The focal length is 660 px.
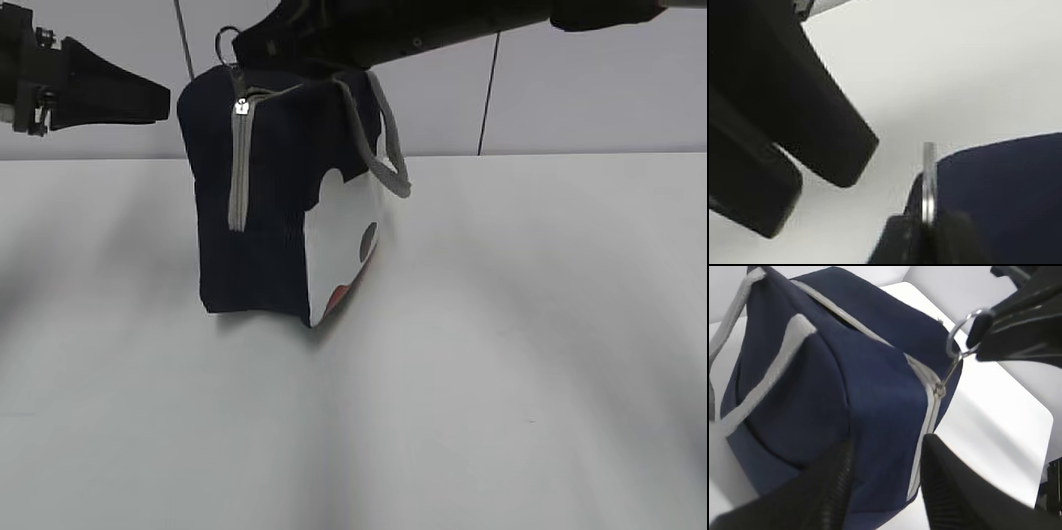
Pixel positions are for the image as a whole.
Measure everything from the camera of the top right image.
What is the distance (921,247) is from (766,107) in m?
0.14

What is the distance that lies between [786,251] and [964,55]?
0.25 meters

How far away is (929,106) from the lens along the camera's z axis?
0.58m

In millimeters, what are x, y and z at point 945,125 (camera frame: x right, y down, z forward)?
(51, -6, 556)

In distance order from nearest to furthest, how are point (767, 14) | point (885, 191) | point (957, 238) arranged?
point (957, 238), point (767, 14), point (885, 191)

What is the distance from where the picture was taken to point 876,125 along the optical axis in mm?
577

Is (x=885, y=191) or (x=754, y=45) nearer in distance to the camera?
(x=754, y=45)

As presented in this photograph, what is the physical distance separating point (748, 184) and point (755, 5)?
6.2 cm

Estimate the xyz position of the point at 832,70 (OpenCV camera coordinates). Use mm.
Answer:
(-52, -61, 650)

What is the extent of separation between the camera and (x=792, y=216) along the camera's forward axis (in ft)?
1.72

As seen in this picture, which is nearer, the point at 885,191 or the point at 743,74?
the point at 743,74

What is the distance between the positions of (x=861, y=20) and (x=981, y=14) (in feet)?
0.42

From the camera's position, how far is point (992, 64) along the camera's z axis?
59.7 centimetres

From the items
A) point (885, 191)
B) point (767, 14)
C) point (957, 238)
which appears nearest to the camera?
point (957, 238)

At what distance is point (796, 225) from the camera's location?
515 millimetres

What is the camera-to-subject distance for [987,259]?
0.319 feet

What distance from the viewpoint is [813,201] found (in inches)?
20.85

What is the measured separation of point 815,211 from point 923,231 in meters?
0.42

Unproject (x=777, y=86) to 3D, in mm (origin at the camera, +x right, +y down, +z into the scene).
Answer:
(-36, -15, 223)

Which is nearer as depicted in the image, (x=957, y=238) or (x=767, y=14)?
(x=957, y=238)

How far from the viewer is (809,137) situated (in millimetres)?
225

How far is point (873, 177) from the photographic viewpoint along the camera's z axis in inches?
20.95
